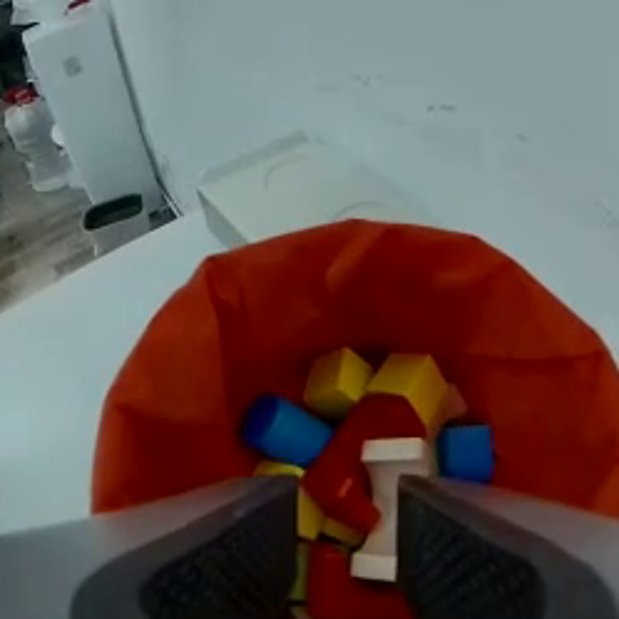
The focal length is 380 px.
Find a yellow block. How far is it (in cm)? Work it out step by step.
Position in the image: (408, 376)
Endpoints: (383, 364), (444, 402)
Apparent span = √((444 - 383)² + (402 - 364)²) = 72 px
Actual span ≈ 4.0 cm
Depth = focal length × actual span / apparent span = 380 × 4.0 / 72 = 21.1 cm
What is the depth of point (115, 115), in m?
1.097
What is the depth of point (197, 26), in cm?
49.7
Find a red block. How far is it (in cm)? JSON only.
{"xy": [336, 481], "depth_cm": 16.0}
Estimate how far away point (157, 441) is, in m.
0.112
